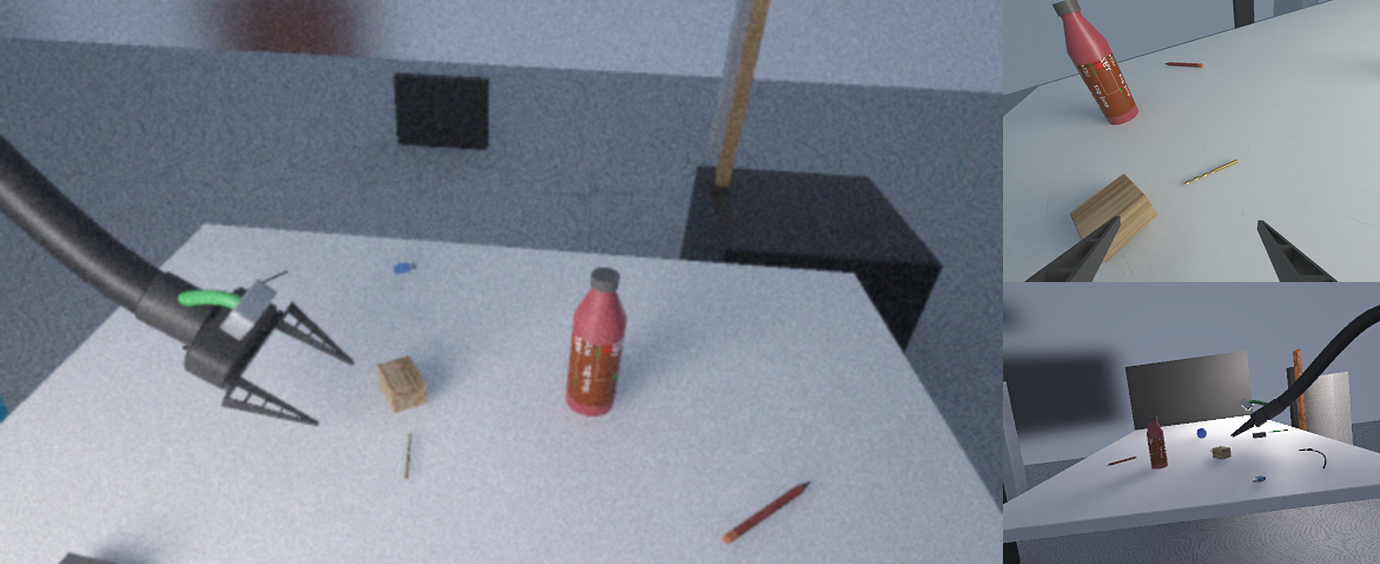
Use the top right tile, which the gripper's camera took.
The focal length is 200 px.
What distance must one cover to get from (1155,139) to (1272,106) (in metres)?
0.173

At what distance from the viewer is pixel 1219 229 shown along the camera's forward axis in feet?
0.524

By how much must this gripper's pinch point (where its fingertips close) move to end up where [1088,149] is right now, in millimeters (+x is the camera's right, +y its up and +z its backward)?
(-155, 33, -188)

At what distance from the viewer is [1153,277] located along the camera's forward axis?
0.470 feet

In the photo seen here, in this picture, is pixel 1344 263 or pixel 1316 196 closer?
pixel 1344 263

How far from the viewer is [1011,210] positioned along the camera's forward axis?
0.759ft

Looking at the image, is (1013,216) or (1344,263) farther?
(1013,216)

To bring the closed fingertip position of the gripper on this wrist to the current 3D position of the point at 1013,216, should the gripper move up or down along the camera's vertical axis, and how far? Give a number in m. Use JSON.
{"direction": "down", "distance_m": 0.041}

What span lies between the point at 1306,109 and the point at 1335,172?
10.7 centimetres

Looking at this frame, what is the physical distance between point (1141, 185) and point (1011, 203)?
0.563 ft

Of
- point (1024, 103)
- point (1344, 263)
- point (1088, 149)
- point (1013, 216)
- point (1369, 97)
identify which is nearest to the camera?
point (1344, 263)

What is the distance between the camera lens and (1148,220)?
175 mm

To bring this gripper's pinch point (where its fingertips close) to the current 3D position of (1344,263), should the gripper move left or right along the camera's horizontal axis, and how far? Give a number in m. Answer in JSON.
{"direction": "right", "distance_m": 0.100}

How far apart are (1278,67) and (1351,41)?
0.166 m

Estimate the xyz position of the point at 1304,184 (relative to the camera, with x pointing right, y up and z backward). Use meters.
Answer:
(0.101, -0.038, -0.174)

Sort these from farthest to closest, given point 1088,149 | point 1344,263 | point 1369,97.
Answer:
point 1088,149 → point 1369,97 → point 1344,263

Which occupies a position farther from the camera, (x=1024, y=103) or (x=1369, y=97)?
(x=1024, y=103)

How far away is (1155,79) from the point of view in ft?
1.531

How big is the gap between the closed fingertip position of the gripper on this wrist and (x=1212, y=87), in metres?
0.300

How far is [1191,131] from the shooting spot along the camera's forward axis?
0.892ft

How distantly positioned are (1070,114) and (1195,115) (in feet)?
0.950

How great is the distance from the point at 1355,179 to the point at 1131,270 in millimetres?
199

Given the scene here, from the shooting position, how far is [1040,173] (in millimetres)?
275

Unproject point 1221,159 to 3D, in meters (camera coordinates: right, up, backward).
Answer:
(0.034, -0.021, -0.219)

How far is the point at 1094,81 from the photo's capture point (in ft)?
0.938

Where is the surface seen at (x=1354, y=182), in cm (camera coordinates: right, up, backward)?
(13.8, -3.5, -16.5)

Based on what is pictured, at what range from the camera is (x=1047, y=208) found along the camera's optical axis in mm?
220
